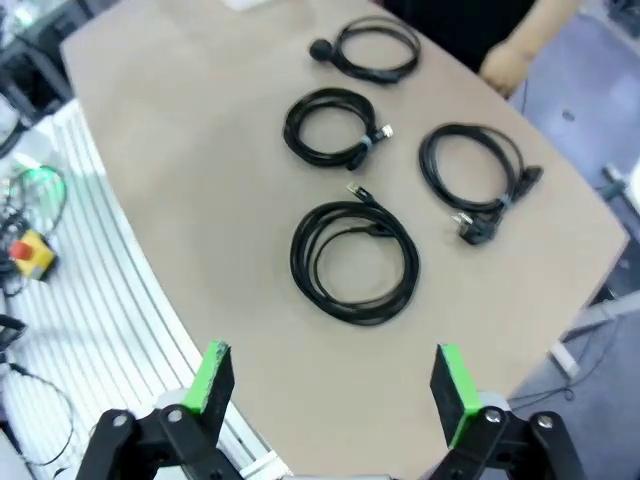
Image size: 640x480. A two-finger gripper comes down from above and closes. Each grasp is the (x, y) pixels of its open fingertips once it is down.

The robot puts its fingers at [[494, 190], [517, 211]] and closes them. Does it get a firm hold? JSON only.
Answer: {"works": true}

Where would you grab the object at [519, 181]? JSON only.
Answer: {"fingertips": [[414, 141], [441, 157]]}

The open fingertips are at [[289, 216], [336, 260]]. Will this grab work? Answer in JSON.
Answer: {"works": true}

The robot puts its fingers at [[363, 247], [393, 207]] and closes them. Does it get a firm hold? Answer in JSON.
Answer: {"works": true}

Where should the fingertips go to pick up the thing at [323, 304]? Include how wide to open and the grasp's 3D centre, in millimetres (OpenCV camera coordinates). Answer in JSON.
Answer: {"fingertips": [[284, 251], [330, 258]], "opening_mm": 59, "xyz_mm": [-17, 9, 449]}

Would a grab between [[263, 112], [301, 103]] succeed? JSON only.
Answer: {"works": false, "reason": "finger_hits_object"}

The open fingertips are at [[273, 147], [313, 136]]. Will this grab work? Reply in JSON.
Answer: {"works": true}

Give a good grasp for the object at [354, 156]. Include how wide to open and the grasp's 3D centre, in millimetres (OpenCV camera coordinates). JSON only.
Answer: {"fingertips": [[291, 99], [323, 119]], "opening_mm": 67, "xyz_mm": [-22, -210, 521]}

